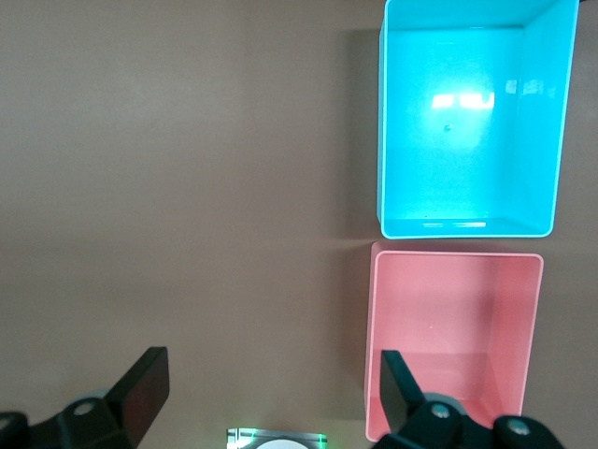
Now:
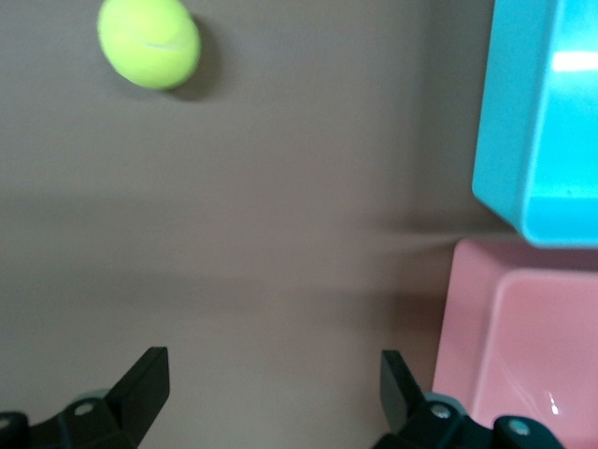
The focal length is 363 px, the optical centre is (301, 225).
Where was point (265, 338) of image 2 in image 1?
[274, 309]
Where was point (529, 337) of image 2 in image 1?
[425, 304]
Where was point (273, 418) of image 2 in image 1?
[279, 360]
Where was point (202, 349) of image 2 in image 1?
[237, 317]
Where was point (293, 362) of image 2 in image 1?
[290, 323]
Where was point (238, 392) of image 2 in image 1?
[258, 343]
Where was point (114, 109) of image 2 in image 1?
[194, 186]
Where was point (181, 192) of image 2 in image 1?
[227, 227]
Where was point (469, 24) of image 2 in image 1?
[371, 141]
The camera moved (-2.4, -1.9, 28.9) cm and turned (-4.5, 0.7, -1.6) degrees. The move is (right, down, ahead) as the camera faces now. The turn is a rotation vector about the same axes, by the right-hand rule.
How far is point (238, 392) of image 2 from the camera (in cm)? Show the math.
Match in image 1: (258, 343)
Lens distortion: small
Corrected for the turn = (258, 343) rotated by (4.5, -0.7, 1.6) degrees = (252, 311)
Shift in y = 311 − 392 = -81 px
Pixels from centre = 311 − 225 = 86 px
Depth = (focal length × move down − pixels from centre × move ahead) / shift = (363 × (-1.9) − 86 × 28.9) / (-81) = (-689.7 − 2485.4) / (-81) = -3175.1 / (-81) = 39.2 cm
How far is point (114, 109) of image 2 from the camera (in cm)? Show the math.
Match in image 1: (194, 186)
Lens distortion: small
Corrected for the turn = (194, 186) rotated by (4.5, -0.7, 1.6) degrees = (189, 154)
Shift in x = 189 − 114 = 75 px
Pixels from centre = 189 − 301 = -112 px
Depth = (focal length × move right − pixels from centre × move ahead) / shift = (363 × (-2.4) − (-112) × 28.9) / 75 = (-871.2 − (-3236.8)) / 75 = 2365.6 / 75 = 31.5 cm
